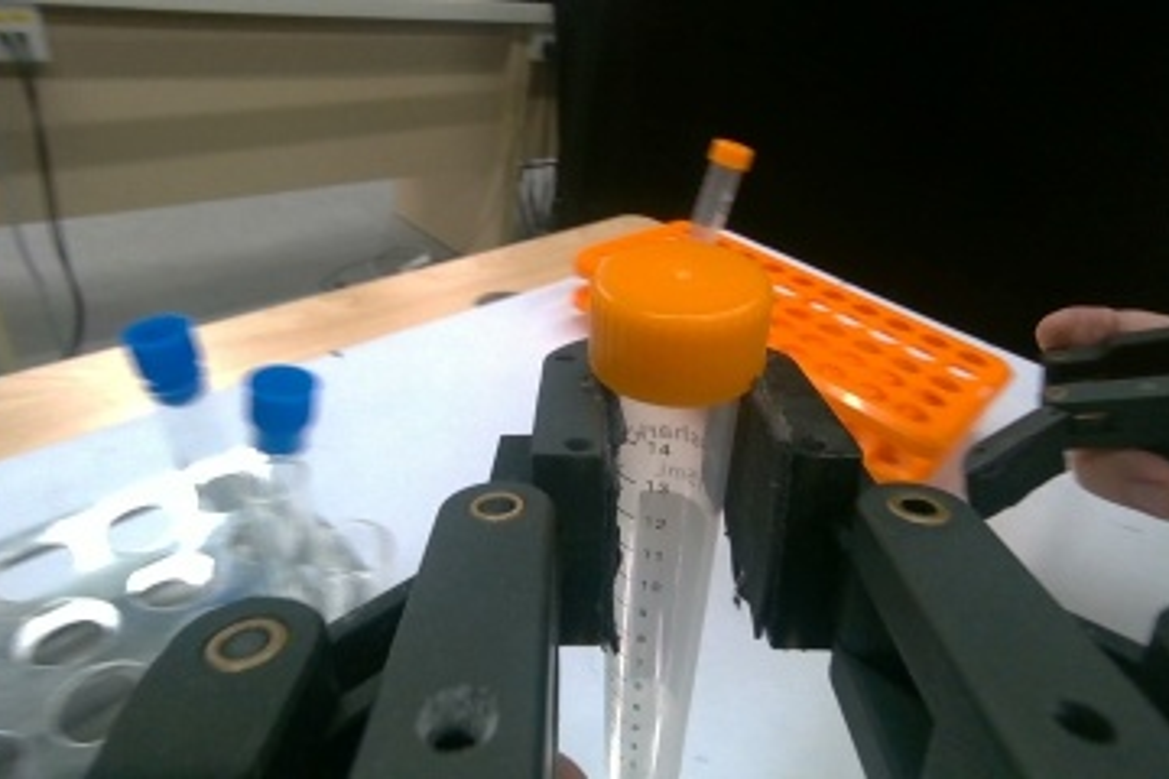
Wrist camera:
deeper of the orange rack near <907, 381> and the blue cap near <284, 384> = The orange rack
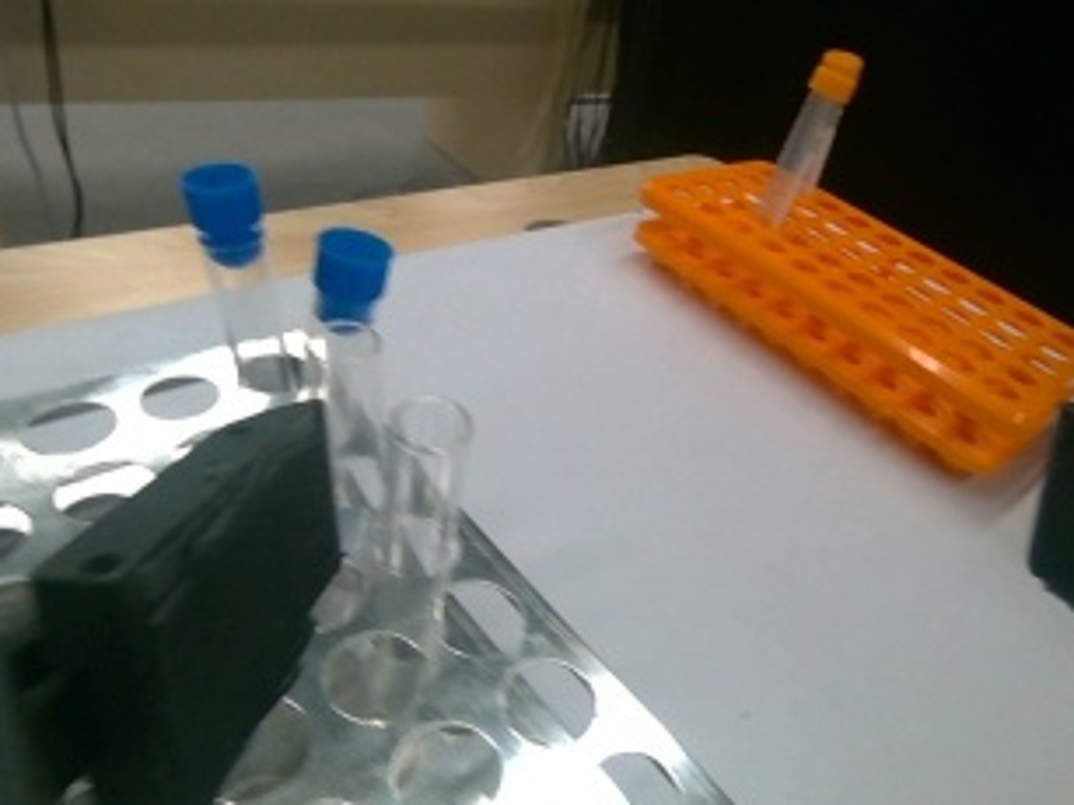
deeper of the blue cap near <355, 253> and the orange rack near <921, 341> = The orange rack
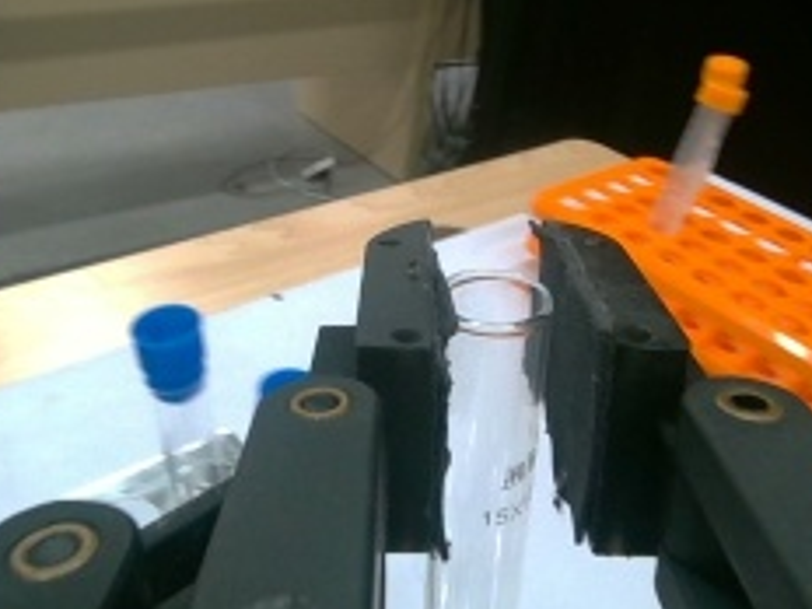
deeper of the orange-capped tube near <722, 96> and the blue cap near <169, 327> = The orange-capped tube
